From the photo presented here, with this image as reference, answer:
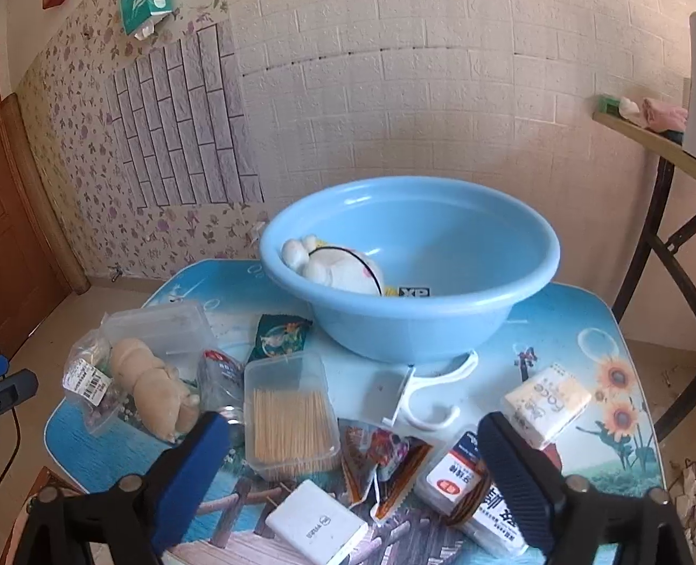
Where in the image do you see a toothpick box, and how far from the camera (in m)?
(290,421), 0.196 m

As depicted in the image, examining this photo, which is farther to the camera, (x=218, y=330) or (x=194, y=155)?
(x=194, y=155)

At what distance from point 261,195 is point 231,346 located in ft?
2.46

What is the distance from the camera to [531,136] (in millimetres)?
620

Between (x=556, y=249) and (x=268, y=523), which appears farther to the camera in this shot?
(x=556, y=249)

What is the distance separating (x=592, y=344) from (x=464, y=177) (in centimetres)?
57.9

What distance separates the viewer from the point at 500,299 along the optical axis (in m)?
0.18

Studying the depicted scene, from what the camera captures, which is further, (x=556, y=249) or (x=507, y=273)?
(x=507, y=273)

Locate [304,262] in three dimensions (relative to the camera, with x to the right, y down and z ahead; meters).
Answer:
(-0.032, -0.015, 0.247)

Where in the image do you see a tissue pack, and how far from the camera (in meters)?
(546,402), 0.188 meters

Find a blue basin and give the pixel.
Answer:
(411, 292)

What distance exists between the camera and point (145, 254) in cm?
132.1

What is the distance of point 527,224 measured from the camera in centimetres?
27.6

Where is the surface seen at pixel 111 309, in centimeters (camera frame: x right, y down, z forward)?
(-124.0, 10.0, 140.8)

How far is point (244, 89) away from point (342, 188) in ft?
2.13

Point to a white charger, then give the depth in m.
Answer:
(317, 521), 0.142 m

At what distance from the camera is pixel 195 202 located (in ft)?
3.46

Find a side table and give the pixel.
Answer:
(691, 174)

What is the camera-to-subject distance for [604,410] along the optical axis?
7.59 inches

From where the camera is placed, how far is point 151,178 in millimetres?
1049

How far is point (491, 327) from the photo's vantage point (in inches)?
9.38

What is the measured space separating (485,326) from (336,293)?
118 millimetres

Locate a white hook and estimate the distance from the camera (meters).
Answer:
(403, 396), 0.213 meters
